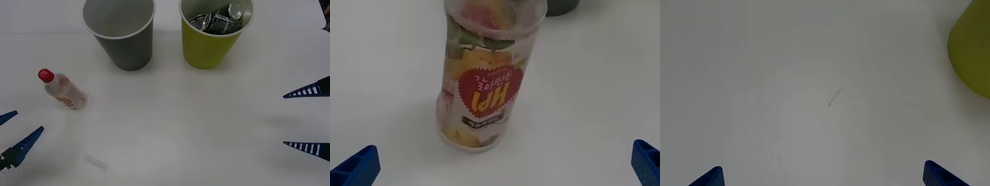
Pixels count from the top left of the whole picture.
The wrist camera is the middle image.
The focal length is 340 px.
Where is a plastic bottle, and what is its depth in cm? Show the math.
Pixel: (489, 30)
Edges: (445, 5), (536, 38)
Size in pixels = sqrt((536 - 445)**2 + (38 - 5)**2) = 97 px
True size ~ 6.4 cm
Distance = focal length * true size / size in pixels = 340 * 6.4 / 97 = 22.4 cm
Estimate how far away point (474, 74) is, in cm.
23.3
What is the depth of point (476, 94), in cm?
24.8
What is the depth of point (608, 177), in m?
0.32
